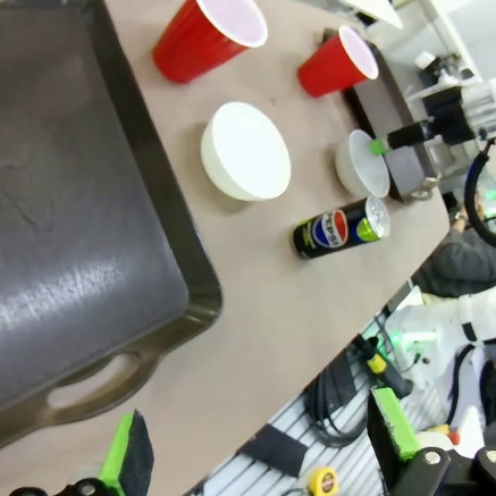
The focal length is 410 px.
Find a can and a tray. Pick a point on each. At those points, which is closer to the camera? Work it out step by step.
Can: pixel (352, 225), depth: about 43.7 cm
Tray: pixel (42, 255), depth: about 30.1 cm
Compare the depths: 30.1 < 43.7
Answer: tray
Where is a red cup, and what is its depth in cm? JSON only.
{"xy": [219, 23], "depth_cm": 36.5}
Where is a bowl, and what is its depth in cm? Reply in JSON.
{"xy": [362, 171], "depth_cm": 61.5}
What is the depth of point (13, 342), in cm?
26.8
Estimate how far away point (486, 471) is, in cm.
7.3
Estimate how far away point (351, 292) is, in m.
0.559
